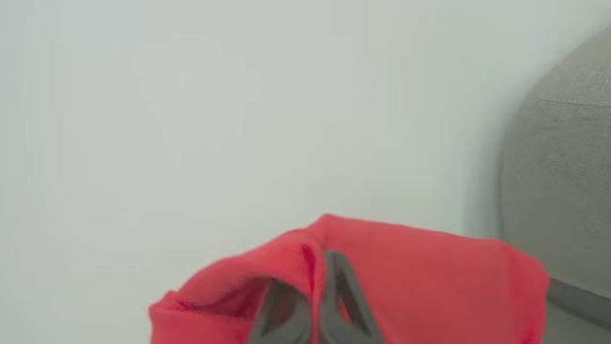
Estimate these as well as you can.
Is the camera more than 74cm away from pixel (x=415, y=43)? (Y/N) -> N
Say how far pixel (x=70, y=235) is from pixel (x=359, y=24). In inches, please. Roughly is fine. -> 11in
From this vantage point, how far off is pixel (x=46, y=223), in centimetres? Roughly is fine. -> 31cm
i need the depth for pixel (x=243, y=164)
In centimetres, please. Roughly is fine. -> 39cm
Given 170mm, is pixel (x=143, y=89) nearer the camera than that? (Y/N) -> N
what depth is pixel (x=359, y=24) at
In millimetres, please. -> 416mm
